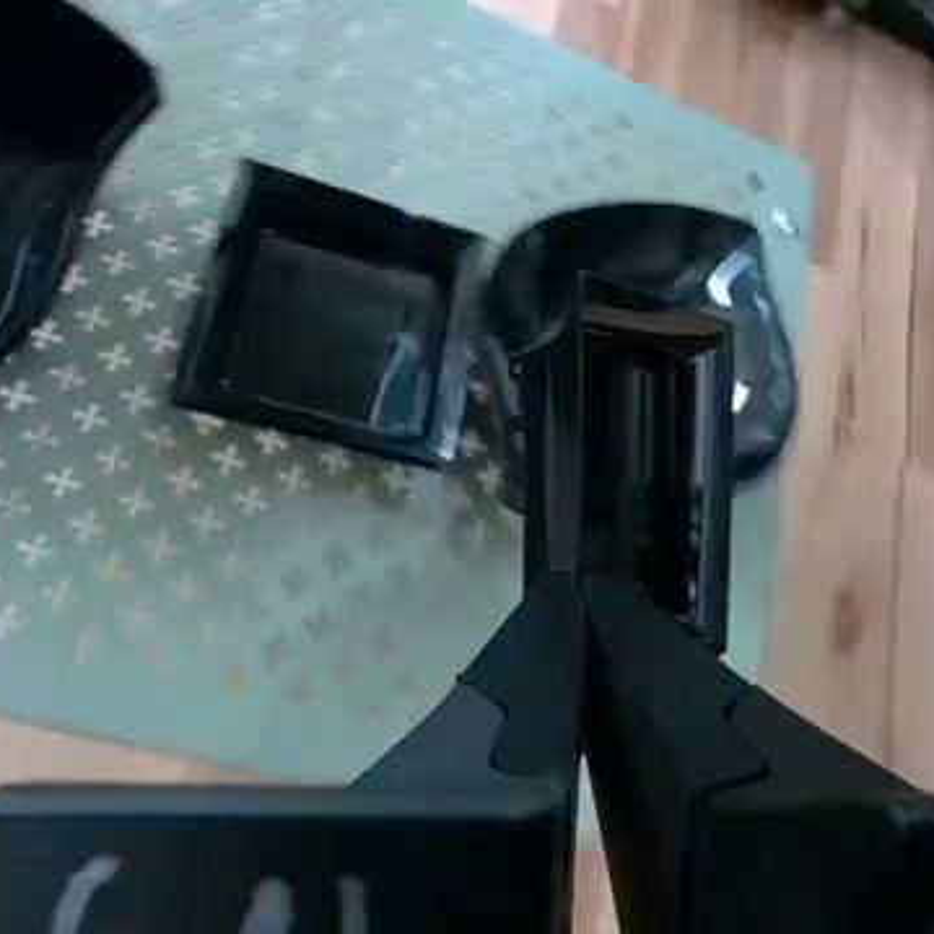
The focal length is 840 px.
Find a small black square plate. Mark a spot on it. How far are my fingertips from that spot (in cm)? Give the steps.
Where the fingertips would meet: pixel (593, 620), depth: about 11.0 cm
Small black square plate: pixel (333, 320), depth: about 20.8 cm
Ahead = object depth - fingertip depth = 20.8 - 11.0 = 9.8 cm
Right of the fingertips: about -5.5 cm
Down from the fingertips: about -5.7 cm
Distance = sqrt(ahead^2 + right^2 + down^2) = sqrt(9.8^2 + (-5.5)^2 + (-5.7)^2) = 12.6 cm
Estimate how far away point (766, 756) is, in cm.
6.2
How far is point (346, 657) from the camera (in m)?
0.21
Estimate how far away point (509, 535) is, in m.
0.23
